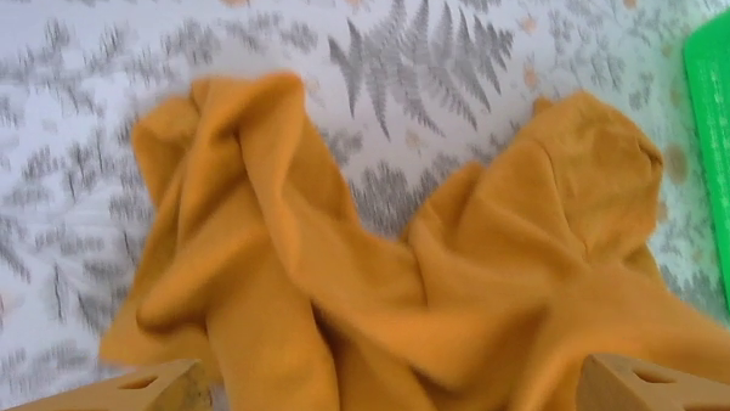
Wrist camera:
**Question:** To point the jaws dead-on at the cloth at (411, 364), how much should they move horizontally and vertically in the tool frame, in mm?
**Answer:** right 8 mm / down 66 mm

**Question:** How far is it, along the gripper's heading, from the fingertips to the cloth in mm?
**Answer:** about 73 mm

